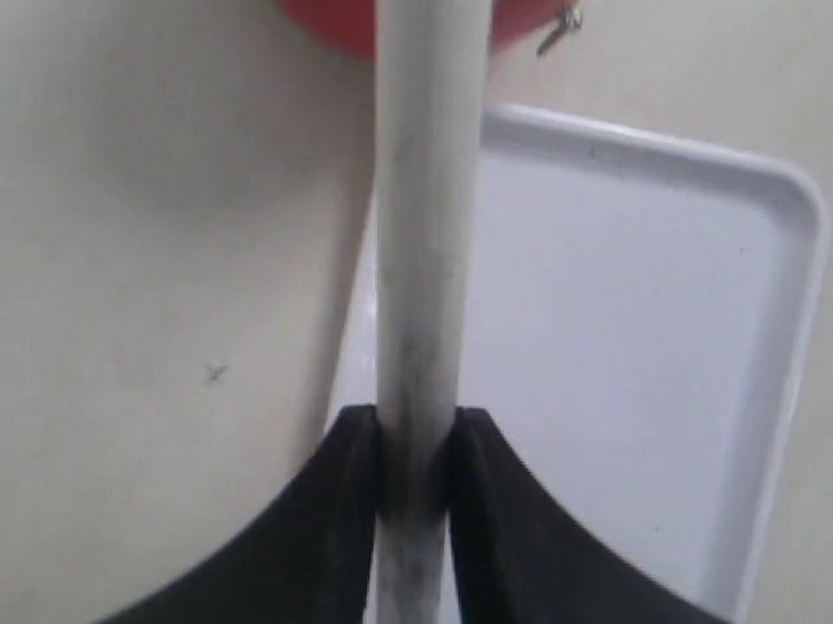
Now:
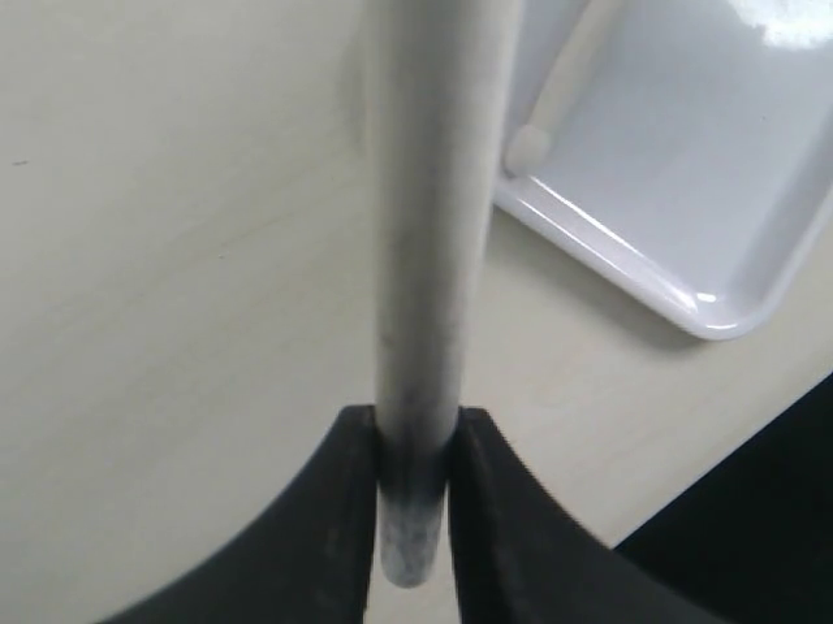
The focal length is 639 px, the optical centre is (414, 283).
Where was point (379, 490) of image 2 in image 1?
on the gripper
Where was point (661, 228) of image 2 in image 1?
out of view
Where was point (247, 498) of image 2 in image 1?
out of view
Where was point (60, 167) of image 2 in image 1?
out of view
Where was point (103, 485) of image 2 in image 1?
out of view
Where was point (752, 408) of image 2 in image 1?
out of view
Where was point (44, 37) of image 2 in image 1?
out of view
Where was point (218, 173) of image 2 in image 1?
out of view
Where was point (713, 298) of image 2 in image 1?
out of view
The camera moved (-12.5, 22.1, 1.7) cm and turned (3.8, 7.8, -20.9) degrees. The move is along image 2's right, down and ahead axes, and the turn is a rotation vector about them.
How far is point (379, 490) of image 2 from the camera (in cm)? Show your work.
In image 1: it moves with the camera, so can't triangulate
Depth ≈ 10.6 cm
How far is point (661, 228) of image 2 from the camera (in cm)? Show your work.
In image 1: out of view, so can't triangulate
Depth ≈ 26.1 cm
